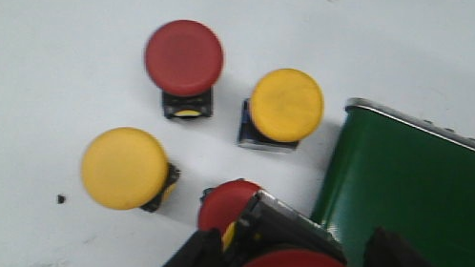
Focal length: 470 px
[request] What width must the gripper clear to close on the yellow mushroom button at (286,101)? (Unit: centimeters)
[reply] That'd be about 3.7cm.
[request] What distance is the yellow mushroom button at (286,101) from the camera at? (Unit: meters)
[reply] 0.234m.
